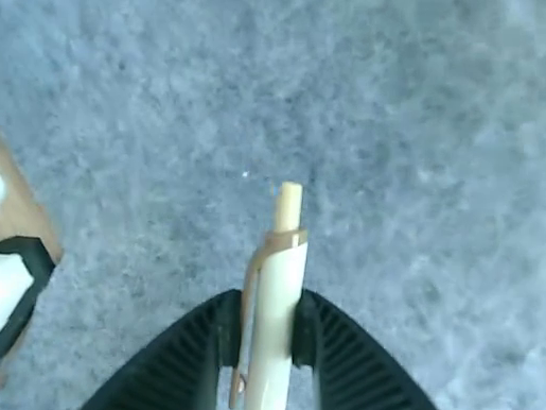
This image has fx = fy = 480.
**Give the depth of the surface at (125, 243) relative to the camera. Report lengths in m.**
Around 0.147 meters.

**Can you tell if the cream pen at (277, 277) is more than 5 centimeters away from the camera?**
Yes.

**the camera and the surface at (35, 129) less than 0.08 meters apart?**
No.

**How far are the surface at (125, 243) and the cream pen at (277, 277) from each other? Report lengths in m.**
Around 0.054 meters.

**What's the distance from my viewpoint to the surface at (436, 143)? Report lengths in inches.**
Around 5.4 inches.

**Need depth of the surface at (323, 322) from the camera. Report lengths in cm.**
Around 11.3 centimeters.

